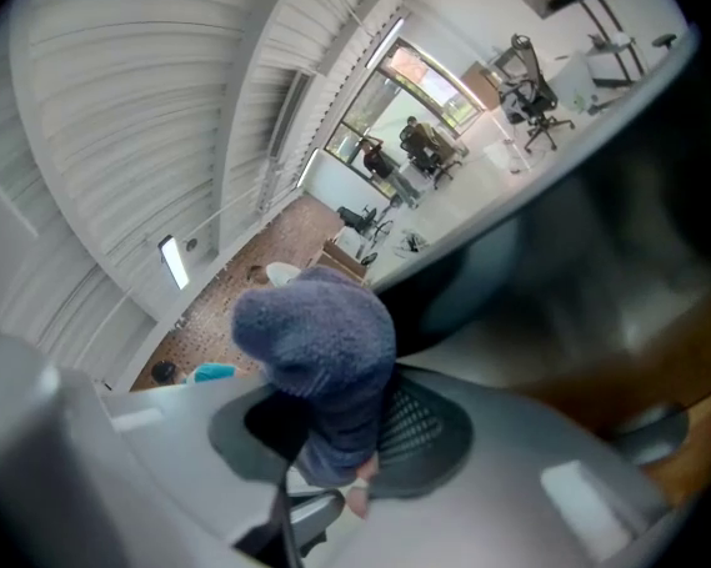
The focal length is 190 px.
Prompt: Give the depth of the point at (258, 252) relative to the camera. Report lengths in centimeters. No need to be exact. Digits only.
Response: 365

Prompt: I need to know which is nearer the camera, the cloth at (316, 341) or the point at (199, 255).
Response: cloth at (316, 341)

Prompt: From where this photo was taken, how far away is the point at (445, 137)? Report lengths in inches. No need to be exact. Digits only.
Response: 109

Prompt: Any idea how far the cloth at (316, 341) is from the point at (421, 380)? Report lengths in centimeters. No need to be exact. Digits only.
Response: 5

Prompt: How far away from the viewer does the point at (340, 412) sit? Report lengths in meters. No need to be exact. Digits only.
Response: 0.08

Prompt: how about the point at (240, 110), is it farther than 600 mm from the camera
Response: yes

